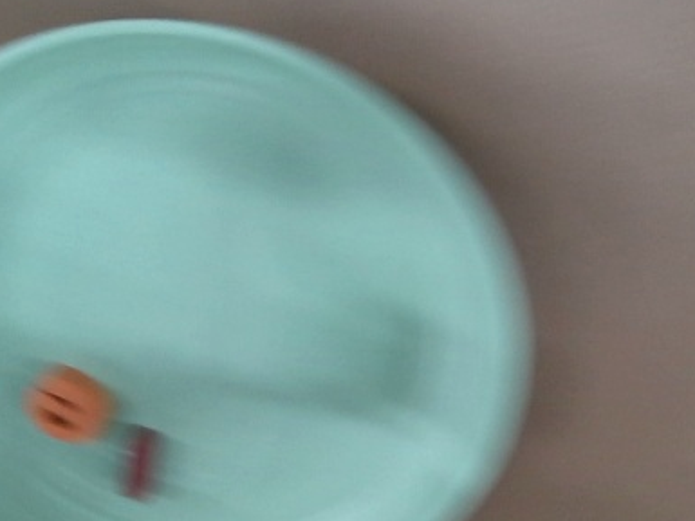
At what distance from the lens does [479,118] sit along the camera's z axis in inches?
8.10

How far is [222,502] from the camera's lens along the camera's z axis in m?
0.246

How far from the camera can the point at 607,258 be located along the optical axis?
219mm

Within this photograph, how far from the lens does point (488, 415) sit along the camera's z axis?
21.5 centimetres

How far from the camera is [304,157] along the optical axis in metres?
0.202

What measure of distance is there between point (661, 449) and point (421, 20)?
0.168m

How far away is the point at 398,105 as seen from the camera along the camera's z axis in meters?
0.205

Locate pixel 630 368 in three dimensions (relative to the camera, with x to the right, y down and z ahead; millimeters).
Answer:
(95, 36, 233)

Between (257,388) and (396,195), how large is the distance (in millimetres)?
81

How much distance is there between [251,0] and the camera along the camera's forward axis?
19.6 cm

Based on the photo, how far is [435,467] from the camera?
0.228 metres

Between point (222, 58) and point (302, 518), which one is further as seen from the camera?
point (302, 518)

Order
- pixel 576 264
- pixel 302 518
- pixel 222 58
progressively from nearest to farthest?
pixel 222 58 → pixel 576 264 → pixel 302 518

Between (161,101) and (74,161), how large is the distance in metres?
0.033

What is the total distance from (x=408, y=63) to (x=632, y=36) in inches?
2.44

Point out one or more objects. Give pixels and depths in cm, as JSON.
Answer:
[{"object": "green plate", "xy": [304, 184], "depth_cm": 20.6}]

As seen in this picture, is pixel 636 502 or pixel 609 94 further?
pixel 636 502

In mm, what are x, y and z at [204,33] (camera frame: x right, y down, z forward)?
(-35, -56, 176)
